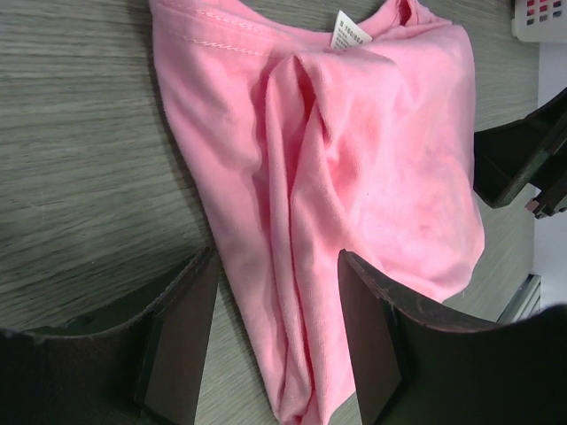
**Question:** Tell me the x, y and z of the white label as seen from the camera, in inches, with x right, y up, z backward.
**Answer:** (1.4, 4.1, -7.8)

